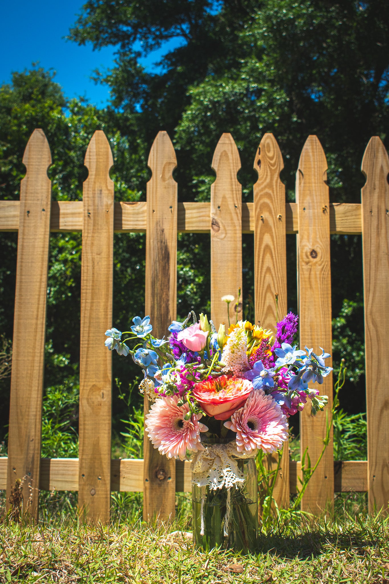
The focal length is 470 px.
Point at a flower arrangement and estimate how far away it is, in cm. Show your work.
Pixel: (224, 406)
Opposite edges: (222, 299), (236, 548)
Size in pixels = sqrt((236 - 222)^2 + (548 - 299)^2) = 249 px
Physical size: about 36.8 cm
Depth = focal length * physical size / size in pixels = 470 * 36.8 / 249 = 69.5 cm
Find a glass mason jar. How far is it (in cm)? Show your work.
Pixel: (219, 514)
Opposite edges: (208, 549), (254, 459)
Size in pixels = sqrt((254 - 208)^2 + (549 - 459)^2) = 101 px
Physical size: about 15.1 cm
Depth = focal length * physical size / size in pixels = 470 * 15.1 / 101 = 70.3 cm
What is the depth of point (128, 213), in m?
1.002
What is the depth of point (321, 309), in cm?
97.7
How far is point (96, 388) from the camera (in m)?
0.947
